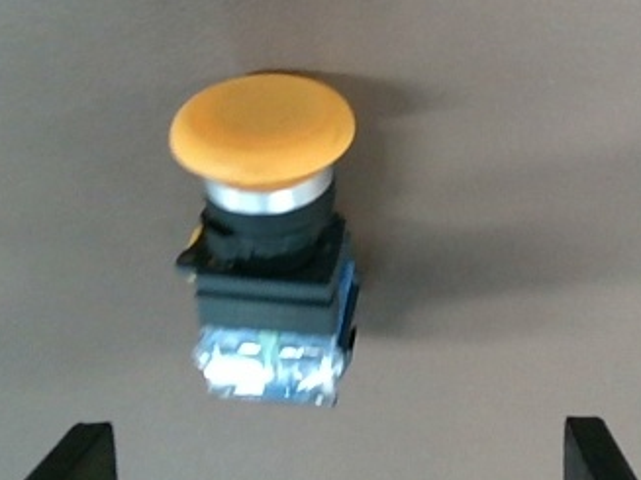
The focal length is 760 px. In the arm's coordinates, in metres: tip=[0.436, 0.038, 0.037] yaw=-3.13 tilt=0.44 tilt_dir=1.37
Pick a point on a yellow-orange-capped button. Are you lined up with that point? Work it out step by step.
Yellow-orange-capped button: pixel (265, 130)
Spot straight below the gripper: (366, 316)
Gap right in the picture: about -0.017 m
Gap up in the picture: about 0.060 m
Picture right, in the arm's axes = (cos(yaw), sin(yaw)) = (cos(-3.13), sin(-3.13)) = (-1.000, -0.012)
Picture up, in the arm's axes = (-sin(yaw), cos(yaw)) = (0.012, -1.000)
Move = gap right * picture right + gap up * picture up = -0.017 * (-1.000, -0.012) + 0.060 * (0.012, -1.000) = (0.018, -0.060) m
New position = tip + move = (0.436, 0.038) + (0.018, -0.060) = (0.454, -0.022) m
Distance to move = sqrt(0.018^2 + (-0.060)^2) = 0.063 m
Lined up (within 0.02 m)? 0.063 >= 0.02, so no
